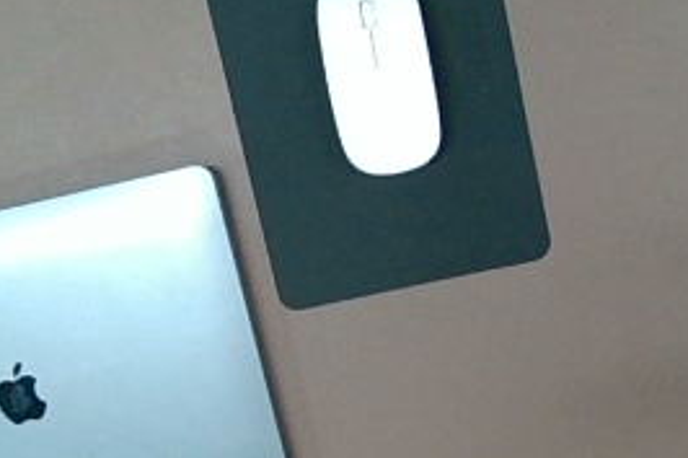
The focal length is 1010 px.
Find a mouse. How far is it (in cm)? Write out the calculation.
Pixel: (368, 19)
Opposite edges: (326, 80), (430, 60)
Span in the image = √((430 - 326)² + (80 - 60)²) = 106 px
Real span ≈ 5.9 cm
Distance from the camera = focal length × real span / span in the image = 1010 × 5.9 / 106 = 56.2 cm
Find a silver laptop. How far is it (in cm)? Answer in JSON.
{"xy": [24, 381], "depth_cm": 61.0}
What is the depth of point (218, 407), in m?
0.61
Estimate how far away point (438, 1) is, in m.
0.56
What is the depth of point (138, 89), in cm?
57.9
